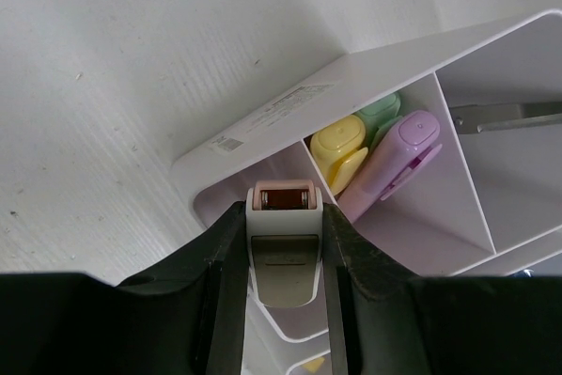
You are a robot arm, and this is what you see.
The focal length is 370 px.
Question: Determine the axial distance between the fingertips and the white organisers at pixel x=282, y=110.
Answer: about 56 mm

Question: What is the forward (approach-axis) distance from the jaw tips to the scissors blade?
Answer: about 33 mm

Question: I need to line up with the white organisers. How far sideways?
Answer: left by 5 mm

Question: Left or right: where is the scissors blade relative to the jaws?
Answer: right

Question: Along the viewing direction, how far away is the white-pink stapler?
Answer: about 127 mm

